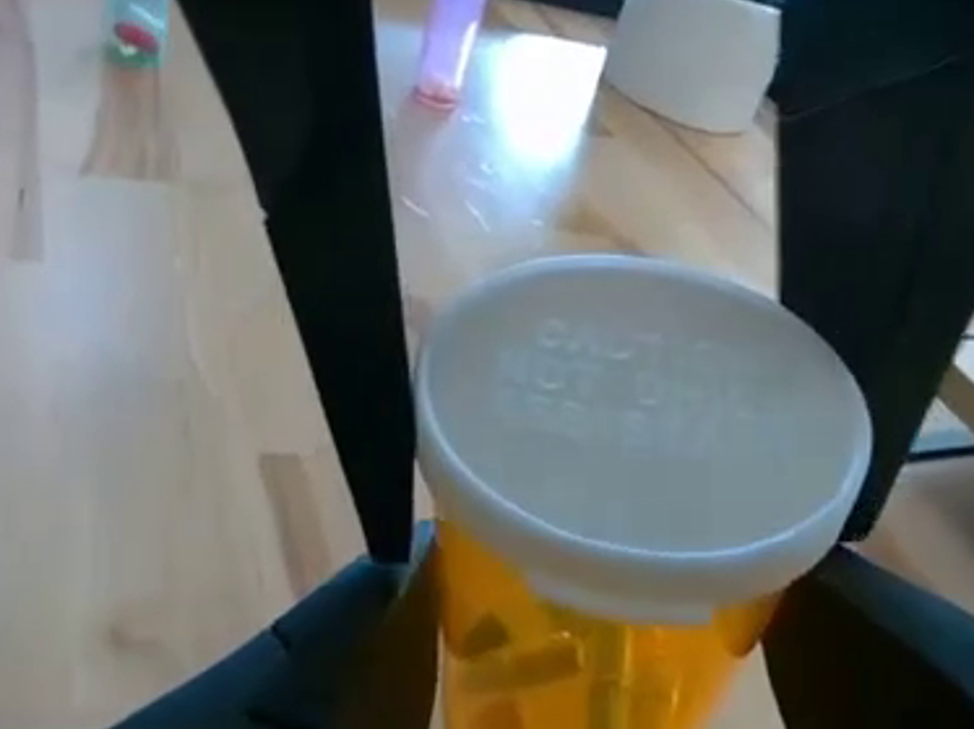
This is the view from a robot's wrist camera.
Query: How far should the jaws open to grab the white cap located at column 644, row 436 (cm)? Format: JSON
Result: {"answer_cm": 4.2}
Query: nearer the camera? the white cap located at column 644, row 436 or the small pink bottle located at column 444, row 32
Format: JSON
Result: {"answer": "white cap"}
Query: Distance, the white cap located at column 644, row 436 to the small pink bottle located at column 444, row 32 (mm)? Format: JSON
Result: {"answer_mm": 355}
